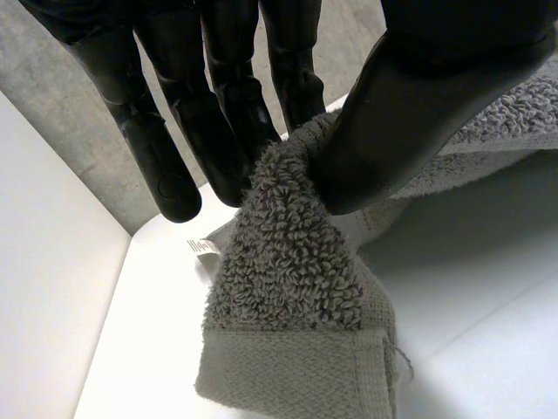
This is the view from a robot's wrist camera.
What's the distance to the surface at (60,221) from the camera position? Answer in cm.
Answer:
That's 46.2 cm.
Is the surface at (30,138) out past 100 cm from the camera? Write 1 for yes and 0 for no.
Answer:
0
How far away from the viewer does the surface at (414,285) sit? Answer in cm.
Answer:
Roughly 23.5 cm from the viewpoint.
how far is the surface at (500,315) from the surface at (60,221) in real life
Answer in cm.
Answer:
Best guess: 50.5 cm.
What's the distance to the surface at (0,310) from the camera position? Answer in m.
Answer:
About 0.305 m.
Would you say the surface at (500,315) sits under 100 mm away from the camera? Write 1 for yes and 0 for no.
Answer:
0
